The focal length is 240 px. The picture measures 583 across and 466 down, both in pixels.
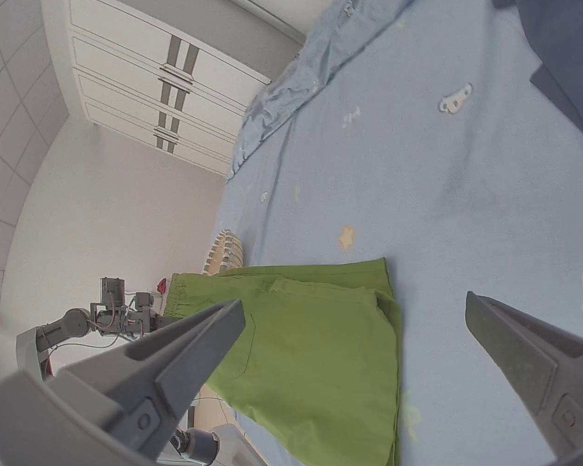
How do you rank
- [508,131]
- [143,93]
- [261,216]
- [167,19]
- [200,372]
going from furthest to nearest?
[143,93]
[167,19]
[261,216]
[508,131]
[200,372]

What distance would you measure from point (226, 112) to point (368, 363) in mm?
1809

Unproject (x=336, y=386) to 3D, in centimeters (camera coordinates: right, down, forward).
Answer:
(4.4, 18.5, 26.7)

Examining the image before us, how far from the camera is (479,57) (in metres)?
0.179

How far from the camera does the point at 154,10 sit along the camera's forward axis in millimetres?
924

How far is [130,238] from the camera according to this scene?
3.091m

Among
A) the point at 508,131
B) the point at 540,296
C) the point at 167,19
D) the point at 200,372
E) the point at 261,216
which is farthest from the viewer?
the point at 167,19

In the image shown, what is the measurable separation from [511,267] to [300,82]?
731 mm

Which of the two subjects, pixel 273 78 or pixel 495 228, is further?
pixel 273 78

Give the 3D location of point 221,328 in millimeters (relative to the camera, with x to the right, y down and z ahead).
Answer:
(-26, 34, 86)

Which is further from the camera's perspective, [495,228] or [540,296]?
[495,228]

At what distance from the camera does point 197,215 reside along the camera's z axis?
3145mm

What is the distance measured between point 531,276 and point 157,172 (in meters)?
3.233

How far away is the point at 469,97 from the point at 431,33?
18.6cm

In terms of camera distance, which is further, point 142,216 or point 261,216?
point 142,216

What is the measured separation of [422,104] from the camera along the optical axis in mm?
258

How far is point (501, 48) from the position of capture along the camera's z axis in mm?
151

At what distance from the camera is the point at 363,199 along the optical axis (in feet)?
1.075

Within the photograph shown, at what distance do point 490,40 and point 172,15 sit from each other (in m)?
1.570

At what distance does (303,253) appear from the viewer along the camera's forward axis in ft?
1.449

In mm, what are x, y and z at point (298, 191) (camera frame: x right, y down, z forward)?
(14, -90, 529)

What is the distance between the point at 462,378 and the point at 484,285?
0.275 feet

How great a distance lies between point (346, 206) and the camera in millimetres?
362
